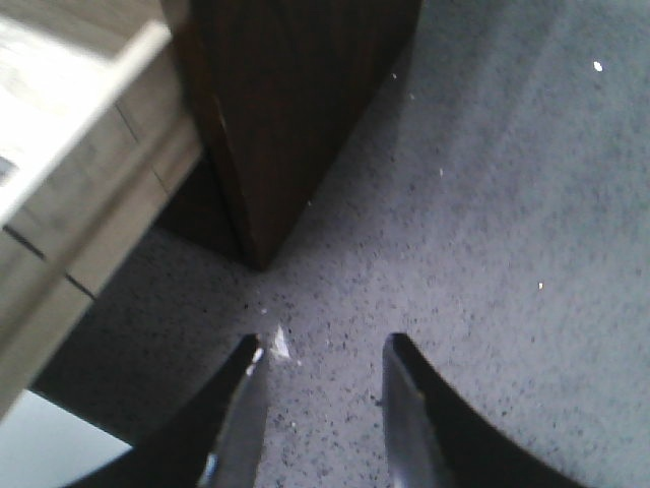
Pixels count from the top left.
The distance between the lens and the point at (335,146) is 0.34 m.
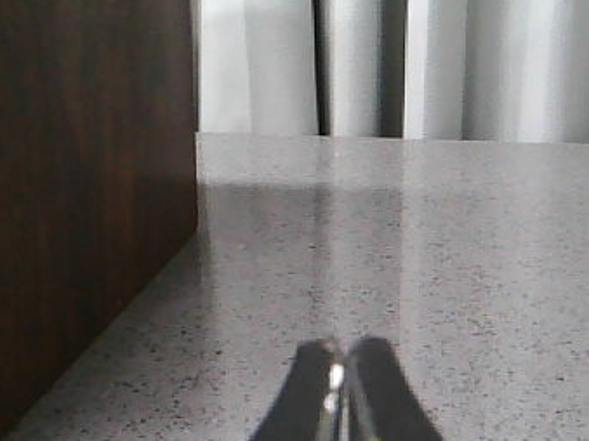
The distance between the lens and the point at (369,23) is 0.73 m.
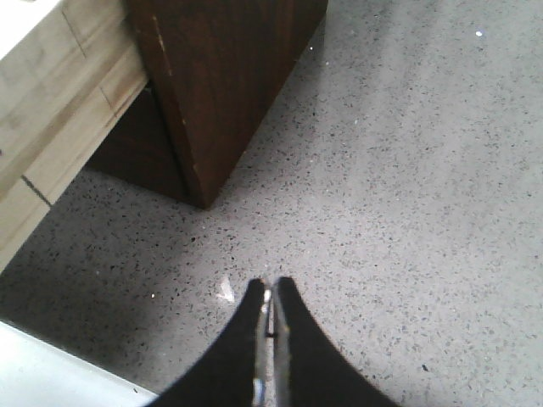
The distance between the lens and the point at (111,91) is 0.18 m.
